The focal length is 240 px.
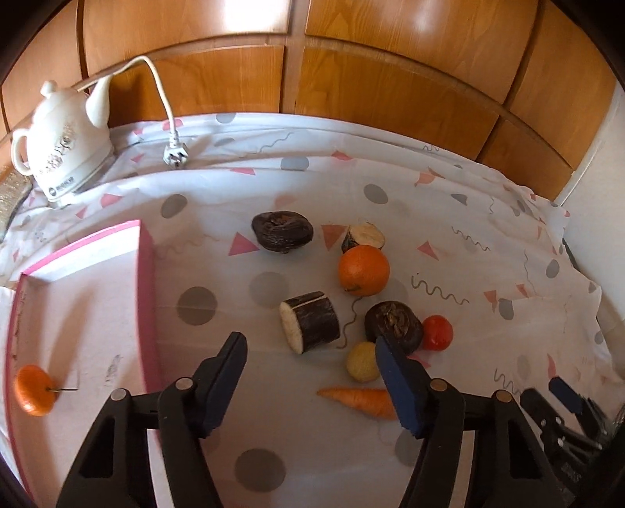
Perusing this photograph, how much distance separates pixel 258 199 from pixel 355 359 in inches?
6.84

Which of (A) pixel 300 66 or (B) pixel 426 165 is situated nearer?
(A) pixel 300 66

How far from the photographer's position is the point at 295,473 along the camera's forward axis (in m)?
0.108

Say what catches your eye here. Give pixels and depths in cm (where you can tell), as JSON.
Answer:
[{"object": "small orange", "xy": [34, 390]}, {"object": "tabletop", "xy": [449, 219], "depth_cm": 26.9}, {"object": "pink box", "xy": [147, 313], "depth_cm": 13.4}]

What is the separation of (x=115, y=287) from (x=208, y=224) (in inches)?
4.07

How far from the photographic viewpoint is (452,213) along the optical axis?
272mm

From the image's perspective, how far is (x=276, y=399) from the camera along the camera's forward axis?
13.5 cm

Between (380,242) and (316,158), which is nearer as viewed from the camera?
(380,242)

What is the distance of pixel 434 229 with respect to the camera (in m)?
0.253

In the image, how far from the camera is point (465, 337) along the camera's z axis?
18.1 cm

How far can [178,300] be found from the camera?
0.158 meters

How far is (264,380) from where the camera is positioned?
141 millimetres

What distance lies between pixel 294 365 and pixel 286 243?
0.088 metres

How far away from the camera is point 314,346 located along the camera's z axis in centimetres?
14.1

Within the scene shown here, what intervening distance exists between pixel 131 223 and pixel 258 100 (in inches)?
10.69

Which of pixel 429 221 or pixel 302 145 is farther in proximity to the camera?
pixel 302 145

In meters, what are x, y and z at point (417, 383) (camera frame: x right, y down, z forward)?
(0.038, 0.040, 0.073)

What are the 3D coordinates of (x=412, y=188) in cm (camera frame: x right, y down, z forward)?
(12.8, -10.5, 26.8)
